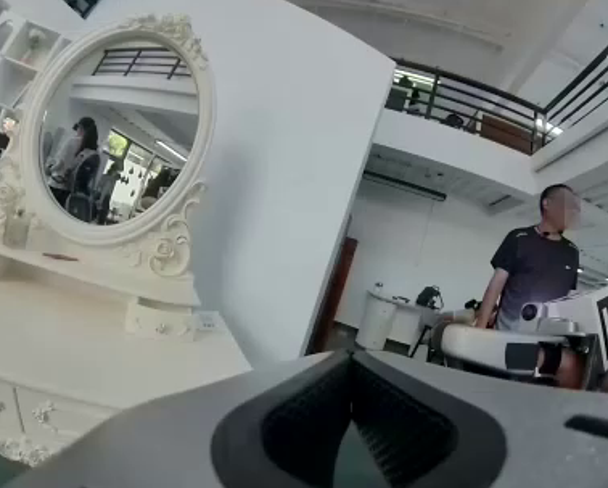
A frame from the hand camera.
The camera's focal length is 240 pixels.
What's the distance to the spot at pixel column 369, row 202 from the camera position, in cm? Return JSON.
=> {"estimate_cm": 354.5}
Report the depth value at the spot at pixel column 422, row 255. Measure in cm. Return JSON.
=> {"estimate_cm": 333.9}
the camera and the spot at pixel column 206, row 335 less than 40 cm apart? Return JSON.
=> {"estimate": false}
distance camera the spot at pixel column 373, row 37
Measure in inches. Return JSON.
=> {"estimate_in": 116.8}
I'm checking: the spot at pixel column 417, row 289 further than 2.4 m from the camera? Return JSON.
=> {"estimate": true}
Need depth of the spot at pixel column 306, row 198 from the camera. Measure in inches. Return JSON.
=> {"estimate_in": 37.3}
